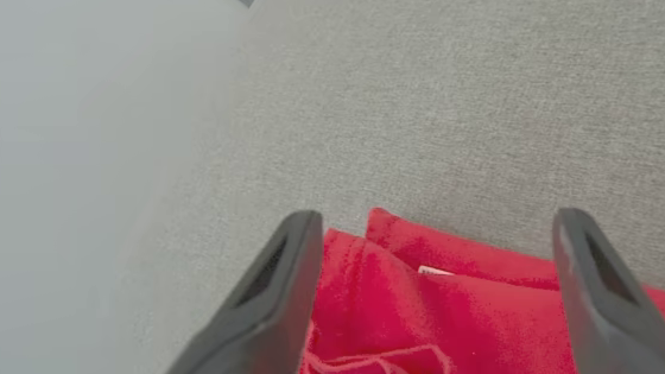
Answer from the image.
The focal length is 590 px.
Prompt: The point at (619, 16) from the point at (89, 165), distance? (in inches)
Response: Roughly 34.6 in.

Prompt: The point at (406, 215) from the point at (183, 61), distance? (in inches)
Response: Roughly 32.1 in.

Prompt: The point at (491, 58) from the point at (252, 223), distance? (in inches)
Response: Roughly 7.4 in.

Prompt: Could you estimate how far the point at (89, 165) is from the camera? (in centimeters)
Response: 96.8 cm from the camera.

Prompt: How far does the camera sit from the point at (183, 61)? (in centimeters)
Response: 101.4 cm, roughly.

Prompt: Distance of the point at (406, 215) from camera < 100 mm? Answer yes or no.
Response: no

